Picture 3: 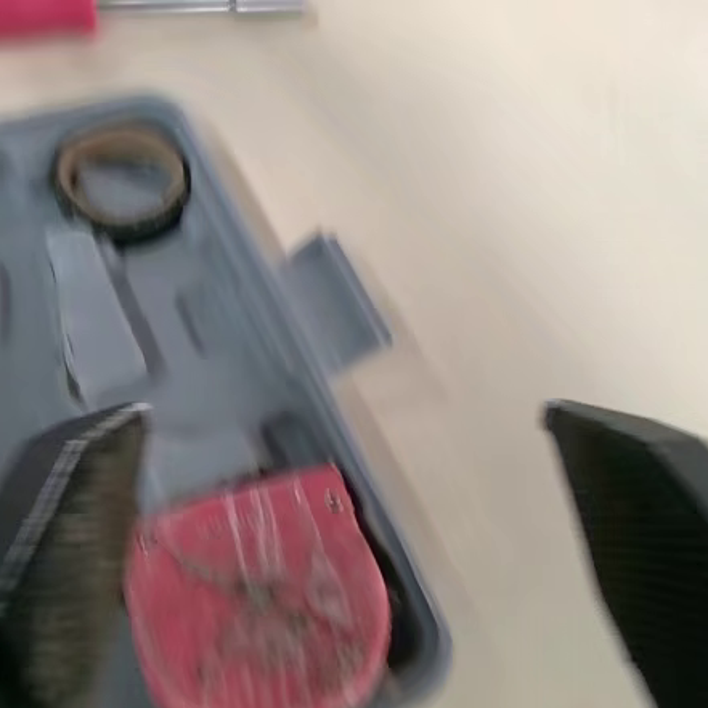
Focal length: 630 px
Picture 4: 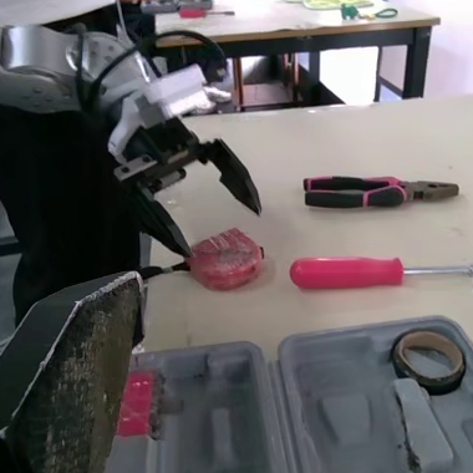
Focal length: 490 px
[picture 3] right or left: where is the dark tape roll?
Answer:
Left
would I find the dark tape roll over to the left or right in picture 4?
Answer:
Right
